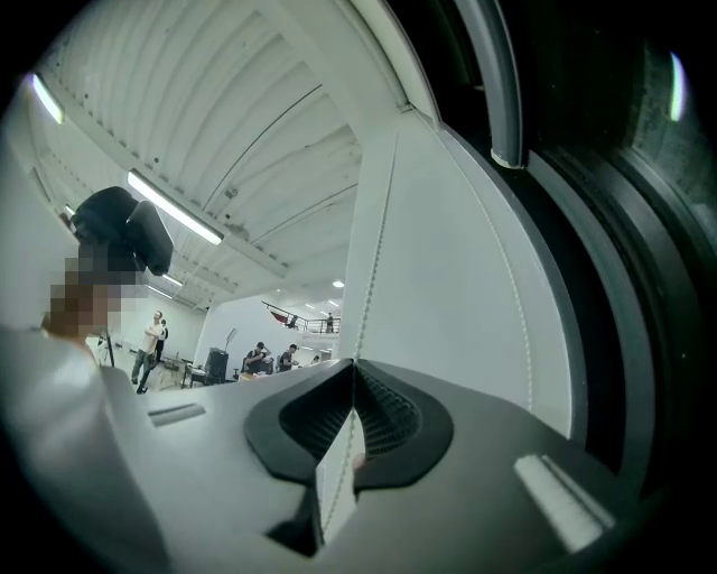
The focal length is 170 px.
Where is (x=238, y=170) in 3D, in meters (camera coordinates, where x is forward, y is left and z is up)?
(1.001, 0.941, 0.859)

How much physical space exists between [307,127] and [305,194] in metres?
0.515

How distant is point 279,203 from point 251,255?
33.66 inches

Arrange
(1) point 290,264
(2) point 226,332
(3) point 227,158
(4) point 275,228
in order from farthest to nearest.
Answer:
1. (2) point 226,332
2. (1) point 290,264
3. (4) point 275,228
4. (3) point 227,158

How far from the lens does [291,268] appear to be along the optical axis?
2.148 metres

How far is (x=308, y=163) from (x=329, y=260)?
1.055 metres

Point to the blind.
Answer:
[448,279]

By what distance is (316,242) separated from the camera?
1724 mm

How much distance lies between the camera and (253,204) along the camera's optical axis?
130.0cm

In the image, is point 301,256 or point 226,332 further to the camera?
point 226,332

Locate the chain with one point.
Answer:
[384,213]

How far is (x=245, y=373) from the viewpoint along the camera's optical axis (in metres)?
2.611

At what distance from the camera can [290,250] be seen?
1879 millimetres

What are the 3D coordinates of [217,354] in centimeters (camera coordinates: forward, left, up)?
(283.6, 304.4, -156.9)

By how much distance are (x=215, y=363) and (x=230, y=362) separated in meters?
0.406

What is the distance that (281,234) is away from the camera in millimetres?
1642

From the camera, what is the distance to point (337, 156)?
0.940m

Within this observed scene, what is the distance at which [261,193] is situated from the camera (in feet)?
3.934

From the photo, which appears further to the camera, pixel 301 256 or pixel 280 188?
pixel 301 256
